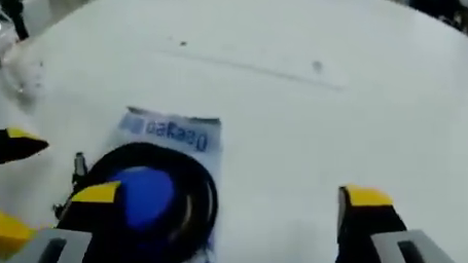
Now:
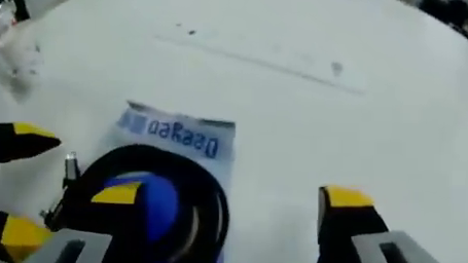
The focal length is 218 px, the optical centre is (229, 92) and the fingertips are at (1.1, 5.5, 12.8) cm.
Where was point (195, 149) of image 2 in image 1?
[188, 144]
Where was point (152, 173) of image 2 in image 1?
[150, 167]
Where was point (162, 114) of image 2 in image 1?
[157, 116]
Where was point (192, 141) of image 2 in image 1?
[185, 137]
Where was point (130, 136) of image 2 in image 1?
[130, 136]
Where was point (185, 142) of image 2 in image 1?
[179, 138]
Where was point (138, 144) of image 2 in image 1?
[138, 142]
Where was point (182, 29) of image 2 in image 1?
[174, 41]
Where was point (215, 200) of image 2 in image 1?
[205, 187]
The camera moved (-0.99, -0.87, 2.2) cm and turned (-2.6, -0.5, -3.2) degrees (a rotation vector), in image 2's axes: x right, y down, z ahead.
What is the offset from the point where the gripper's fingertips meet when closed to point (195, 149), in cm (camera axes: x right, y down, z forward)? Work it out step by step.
In image 1: (188, 144)
Lens distortion: small
With the camera's turn undone = (188, 144) rotated by (2.6, 0.5, 3.2) degrees = (188, 131)
Disparity in y = 131 - 149 = -18 px
Pixels from centre = 131 - 92 = 39 px
Depth = (focal length * move down - pixels from centre * move ahead) / disparity = (218 * (-0.87) - 39 * 2.2) / (-18) = (-189.66 - 85.8) / (-18) = -275.46 / (-18) = 15.3 cm
Right of the camera: about -2.4 cm
Down from the camera: about 4.2 cm
Offset = (right, down, depth) - fingertips = (-2.4, 4.2, 15.3) - (1.1, 5.5, 12.8) = (-3.5, -1.3, 2.5) cm
If I closed now, would that point be between the fingertips? no
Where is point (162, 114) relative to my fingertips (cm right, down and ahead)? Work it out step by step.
In image 1: (157, 116)
Lens distortion: small
With the camera's turn undone = (157, 116) rotated by (2.6, 0.5, 3.2) degrees = (158, 102)
Disparity in y = 102 - 114 = -12 px
Pixels from centre = 102 - 92 = 10 px
Depth = (focal length * move down - pixels from centre * move ahead) / disparity = (218 * (-0.87) - 10 * 2.2) / (-12) = (-189.66 - 22) / (-12) = -211.66 / (-12) = 17.6 cm
Right of the camera: about -5.7 cm
Down from the camera: about 1.9 cm
Offset = (right, down, depth) - fingertips = (-5.7, 1.9, 17.6) - (1.1, 5.5, 12.8) = (-6.8, -3.6, 4.8) cm
If I closed now, would that point be between the fingertips? no
